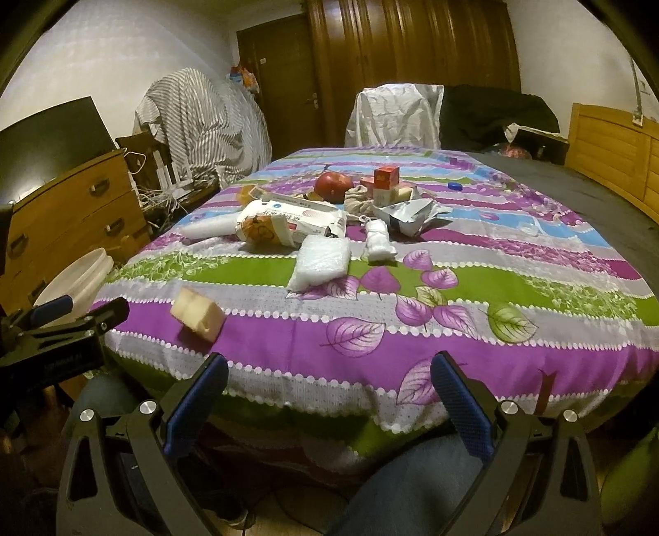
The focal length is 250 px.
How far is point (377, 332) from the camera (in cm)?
19.3
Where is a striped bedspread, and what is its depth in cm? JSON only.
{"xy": [540, 313], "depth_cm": 18.3}
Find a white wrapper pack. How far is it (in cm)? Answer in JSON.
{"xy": [323, 257], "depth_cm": 24.2}
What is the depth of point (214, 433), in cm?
28.5
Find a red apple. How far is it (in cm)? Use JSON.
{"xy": [333, 185], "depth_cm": 46.1}
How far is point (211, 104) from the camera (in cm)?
128.8
